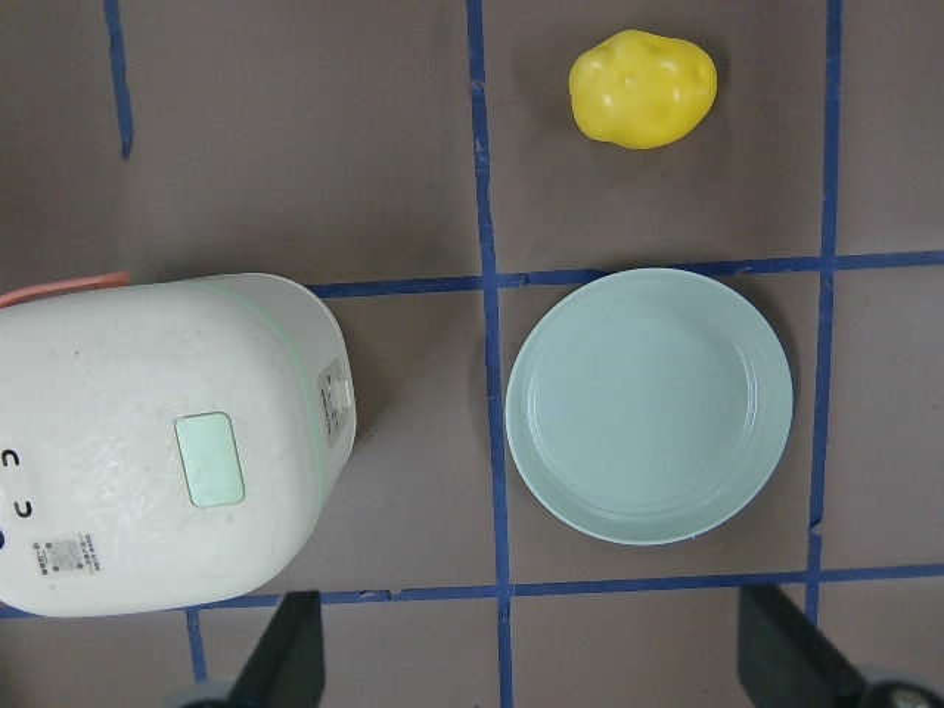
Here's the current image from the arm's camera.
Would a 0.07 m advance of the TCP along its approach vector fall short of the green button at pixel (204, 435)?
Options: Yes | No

Yes

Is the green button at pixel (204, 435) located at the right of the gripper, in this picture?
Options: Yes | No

No

